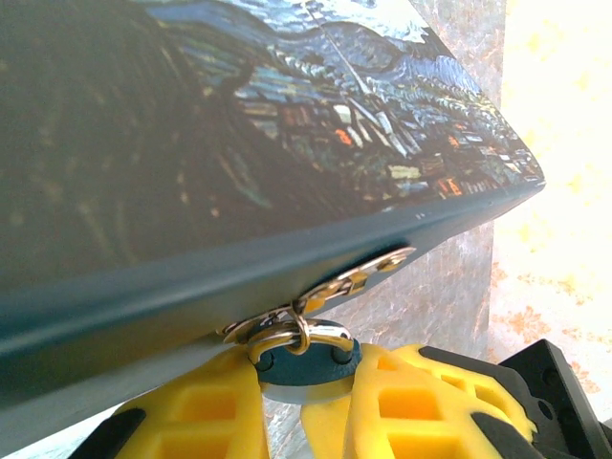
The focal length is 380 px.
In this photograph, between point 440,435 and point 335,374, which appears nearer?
point 440,435

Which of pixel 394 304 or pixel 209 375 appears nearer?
pixel 209 375

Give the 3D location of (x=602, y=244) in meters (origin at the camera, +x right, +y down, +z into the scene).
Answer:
(0.411, 0.019, 0.508)

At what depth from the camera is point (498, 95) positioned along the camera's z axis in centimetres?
50.4

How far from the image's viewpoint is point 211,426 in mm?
60

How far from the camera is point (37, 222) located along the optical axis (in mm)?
38

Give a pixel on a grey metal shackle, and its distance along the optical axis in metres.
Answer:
(328, 332), 0.081 metres

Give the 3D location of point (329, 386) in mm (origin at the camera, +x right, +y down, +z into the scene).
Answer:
(6, 34, 82)

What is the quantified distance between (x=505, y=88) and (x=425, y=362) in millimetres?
599

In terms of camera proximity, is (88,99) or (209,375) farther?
(209,375)

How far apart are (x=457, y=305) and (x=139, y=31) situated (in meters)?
0.45

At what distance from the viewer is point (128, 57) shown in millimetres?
53

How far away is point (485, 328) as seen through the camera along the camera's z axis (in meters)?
0.53

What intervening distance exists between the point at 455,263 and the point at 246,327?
395mm

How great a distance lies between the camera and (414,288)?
35.3cm

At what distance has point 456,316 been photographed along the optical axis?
43.9 cm

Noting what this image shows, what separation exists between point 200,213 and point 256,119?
2.2 cm

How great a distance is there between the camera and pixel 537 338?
1.841ft
